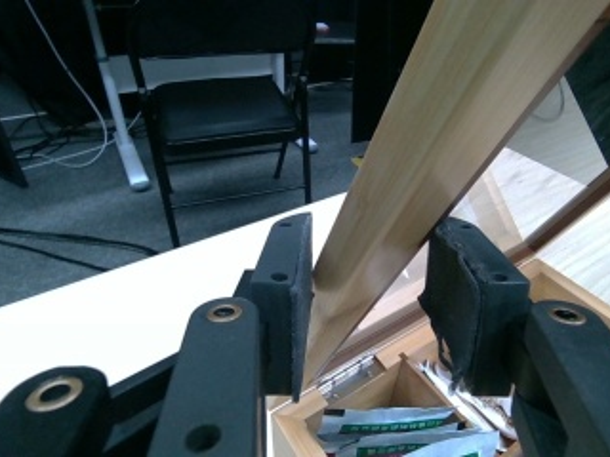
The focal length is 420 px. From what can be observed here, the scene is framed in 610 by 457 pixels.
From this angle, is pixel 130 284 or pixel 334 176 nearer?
pixel 130 284

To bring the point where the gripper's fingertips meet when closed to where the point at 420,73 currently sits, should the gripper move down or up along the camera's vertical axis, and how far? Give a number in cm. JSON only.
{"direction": "up", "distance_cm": 3.3}

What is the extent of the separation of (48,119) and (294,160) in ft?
3.769

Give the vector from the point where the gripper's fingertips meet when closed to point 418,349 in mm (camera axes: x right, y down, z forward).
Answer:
(48, 63, 125)

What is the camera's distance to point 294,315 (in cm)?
7.8

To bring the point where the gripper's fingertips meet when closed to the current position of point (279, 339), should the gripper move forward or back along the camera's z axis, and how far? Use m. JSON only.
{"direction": "back", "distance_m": 0.034}

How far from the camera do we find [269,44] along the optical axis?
1067 mm

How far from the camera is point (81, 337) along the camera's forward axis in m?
0.334

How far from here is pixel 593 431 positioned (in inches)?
1.79

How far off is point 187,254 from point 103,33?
1.577 m

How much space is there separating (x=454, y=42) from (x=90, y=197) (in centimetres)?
173.0

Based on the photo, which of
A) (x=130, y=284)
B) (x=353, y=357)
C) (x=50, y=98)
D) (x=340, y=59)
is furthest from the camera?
(x=340, y=59)

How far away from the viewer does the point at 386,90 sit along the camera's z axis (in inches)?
60.11

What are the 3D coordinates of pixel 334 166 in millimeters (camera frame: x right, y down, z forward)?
(131, -267, 1782)

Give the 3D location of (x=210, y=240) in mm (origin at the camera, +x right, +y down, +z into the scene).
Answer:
(-95, 13, 431)

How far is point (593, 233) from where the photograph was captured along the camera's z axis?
442mm

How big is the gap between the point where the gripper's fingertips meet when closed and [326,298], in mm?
18

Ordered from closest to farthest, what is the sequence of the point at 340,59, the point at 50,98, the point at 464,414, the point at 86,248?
the point at 464,414 → the point at 86,248 → the point at 50,98 → the point at 340,59

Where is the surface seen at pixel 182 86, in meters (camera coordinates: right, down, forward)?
(-0.386, -0.450, 1.340)

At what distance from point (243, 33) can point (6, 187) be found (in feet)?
3.873

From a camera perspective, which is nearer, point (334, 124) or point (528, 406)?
point (528, 406)

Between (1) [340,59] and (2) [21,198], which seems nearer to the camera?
(2) [21,198]

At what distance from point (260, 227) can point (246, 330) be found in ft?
1.263

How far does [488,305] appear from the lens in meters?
0.071

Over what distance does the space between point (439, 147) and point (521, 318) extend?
34 millimetres

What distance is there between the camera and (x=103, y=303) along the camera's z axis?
36.3 cm

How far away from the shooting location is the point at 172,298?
0.368 m
